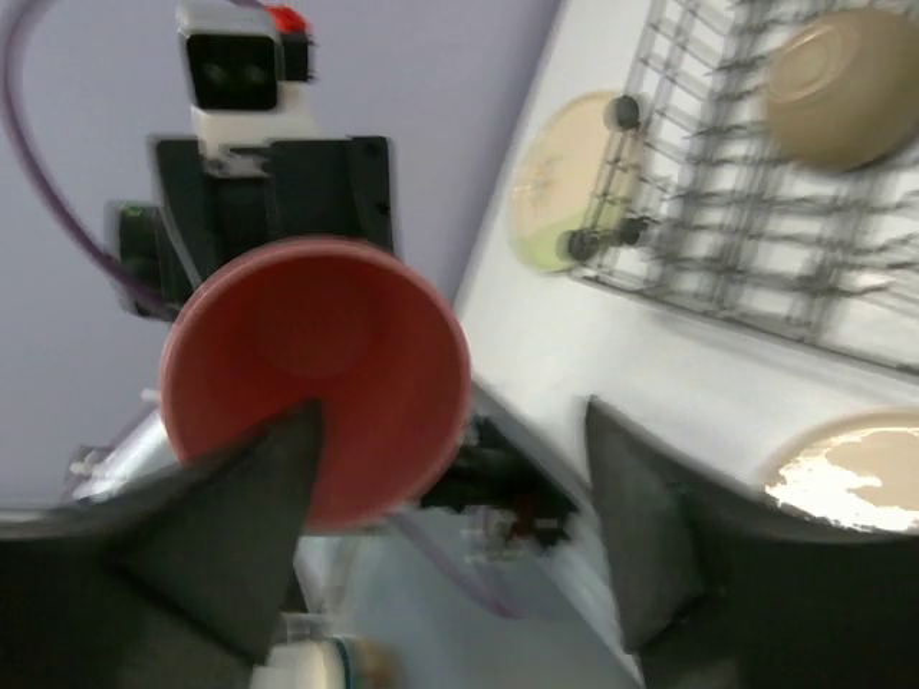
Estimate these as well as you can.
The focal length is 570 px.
What lateral offset separates the tan bowl at (840, 89) from the gripper's fingertips?
(A) left by 9 inches
(B) right by 9 inches
B
By how much should the gripper move forward to bring its tips level with the tan bowl at (840, 89)?
(A) 6 inches
(B) 3 inches
(C) 19 inches
(D) 10 inches
D
